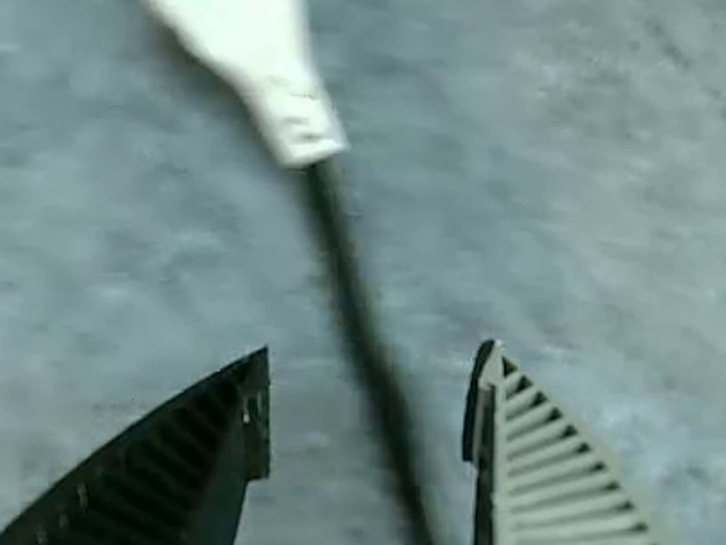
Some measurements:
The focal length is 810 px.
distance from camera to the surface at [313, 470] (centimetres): 14.5
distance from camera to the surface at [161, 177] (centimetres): 15.0
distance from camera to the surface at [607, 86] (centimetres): 14.3
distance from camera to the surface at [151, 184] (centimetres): 15.0
